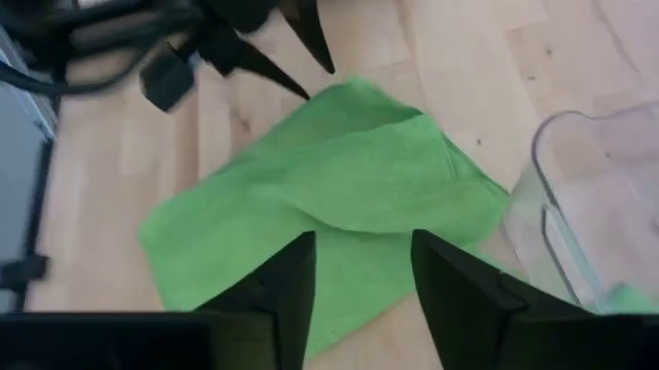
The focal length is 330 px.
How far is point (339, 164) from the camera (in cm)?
31.8
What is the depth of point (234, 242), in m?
0.311
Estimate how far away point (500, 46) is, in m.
0.329
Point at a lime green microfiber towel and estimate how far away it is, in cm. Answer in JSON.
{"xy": [355, 174], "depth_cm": 31.2}
